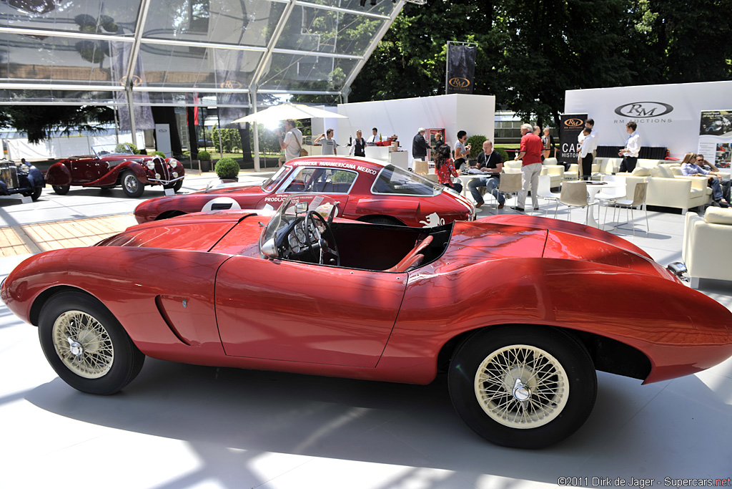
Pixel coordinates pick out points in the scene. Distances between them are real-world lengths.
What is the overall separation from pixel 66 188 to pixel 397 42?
16638 millimetres

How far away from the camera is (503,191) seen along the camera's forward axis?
9.37m

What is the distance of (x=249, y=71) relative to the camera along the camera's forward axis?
19250 mm

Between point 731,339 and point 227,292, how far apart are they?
2.58 meters

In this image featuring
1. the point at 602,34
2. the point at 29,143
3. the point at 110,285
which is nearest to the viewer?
the point at 110,285

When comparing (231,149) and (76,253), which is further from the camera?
(231,149)

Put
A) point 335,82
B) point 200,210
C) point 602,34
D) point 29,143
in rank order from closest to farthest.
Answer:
point 200,210, point 29,143, point 335,82, point 602,34

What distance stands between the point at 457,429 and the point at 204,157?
61.4ft

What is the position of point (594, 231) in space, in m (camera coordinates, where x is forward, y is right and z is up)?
(3.79, 1.65, 0.09)

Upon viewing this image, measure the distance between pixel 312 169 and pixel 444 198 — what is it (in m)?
1.68

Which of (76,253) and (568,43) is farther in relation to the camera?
(568,43)

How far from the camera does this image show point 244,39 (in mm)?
17828

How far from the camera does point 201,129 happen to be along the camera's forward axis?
66.8ft

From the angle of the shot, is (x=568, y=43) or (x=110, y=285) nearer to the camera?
(x=110, y=285)

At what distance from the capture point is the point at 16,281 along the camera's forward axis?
343 centimetres

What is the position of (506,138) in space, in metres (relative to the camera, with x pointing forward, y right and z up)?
(45.47, 12.16, 9.16)

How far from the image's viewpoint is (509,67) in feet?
81.2

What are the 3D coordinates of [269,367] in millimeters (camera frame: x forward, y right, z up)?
(3064, -565, -718)

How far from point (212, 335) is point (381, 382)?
1163mm

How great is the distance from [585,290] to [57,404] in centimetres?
319

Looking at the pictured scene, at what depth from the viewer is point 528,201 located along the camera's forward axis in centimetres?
1167

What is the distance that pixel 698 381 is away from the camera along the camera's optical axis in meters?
3.49

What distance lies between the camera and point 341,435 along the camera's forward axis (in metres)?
2.90
